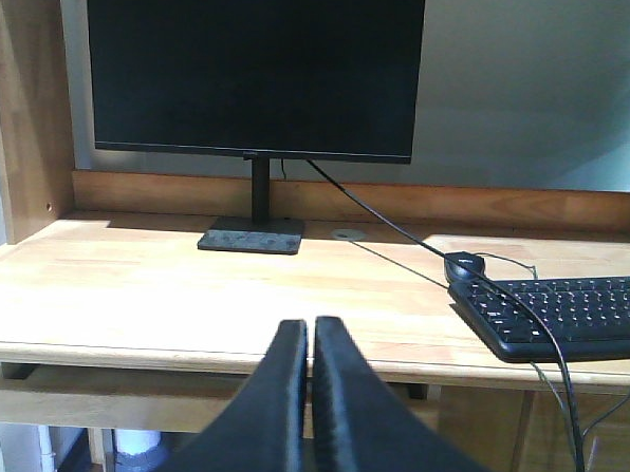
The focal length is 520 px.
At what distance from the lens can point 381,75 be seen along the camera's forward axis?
0.85 metres

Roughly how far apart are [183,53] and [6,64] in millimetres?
269

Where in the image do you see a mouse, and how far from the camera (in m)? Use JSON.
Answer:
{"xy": [467, 262], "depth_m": 0.821}

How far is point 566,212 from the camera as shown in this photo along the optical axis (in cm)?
106.9

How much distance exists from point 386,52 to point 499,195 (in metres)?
0.40

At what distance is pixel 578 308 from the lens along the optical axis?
2.224 feet

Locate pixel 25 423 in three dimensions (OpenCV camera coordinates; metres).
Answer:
(-0.342, 0.223, 0.625)

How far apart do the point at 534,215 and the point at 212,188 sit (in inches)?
25.71

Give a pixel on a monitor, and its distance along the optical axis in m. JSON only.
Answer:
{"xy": [257, 68], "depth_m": 0.845}

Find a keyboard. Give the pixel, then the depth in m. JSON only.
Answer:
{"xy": [563, 312], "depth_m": 0.670}

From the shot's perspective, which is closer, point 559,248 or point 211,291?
point 211,291

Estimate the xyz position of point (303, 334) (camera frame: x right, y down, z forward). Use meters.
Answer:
(-0.002, 0.020, 0.109)

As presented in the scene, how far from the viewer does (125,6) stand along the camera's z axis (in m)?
0.81

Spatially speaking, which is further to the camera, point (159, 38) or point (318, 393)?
point (159, 38)

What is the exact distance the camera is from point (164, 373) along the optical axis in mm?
615

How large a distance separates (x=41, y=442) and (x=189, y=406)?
691 mm

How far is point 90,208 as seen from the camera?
106.6 cm

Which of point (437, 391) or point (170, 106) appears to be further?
point (170, 106)

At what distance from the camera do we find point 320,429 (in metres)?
0.10

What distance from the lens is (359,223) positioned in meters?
1.05
